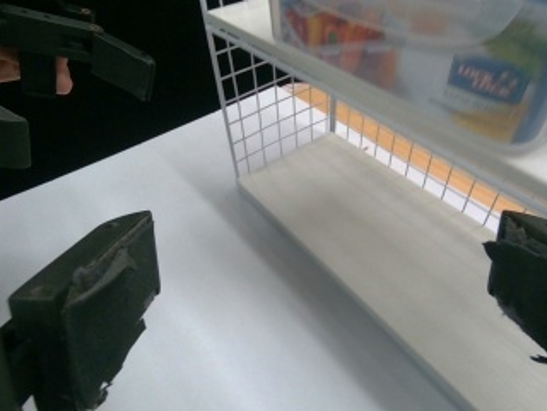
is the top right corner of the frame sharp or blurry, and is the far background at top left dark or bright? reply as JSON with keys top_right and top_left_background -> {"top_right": "blurry", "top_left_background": "dark"}
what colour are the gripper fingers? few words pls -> black or very dark grey
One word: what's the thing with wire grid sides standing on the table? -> Shelf
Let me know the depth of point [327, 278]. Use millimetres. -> 356 millimeters
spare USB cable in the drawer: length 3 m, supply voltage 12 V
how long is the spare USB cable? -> The spare USB cable is 3 m long.
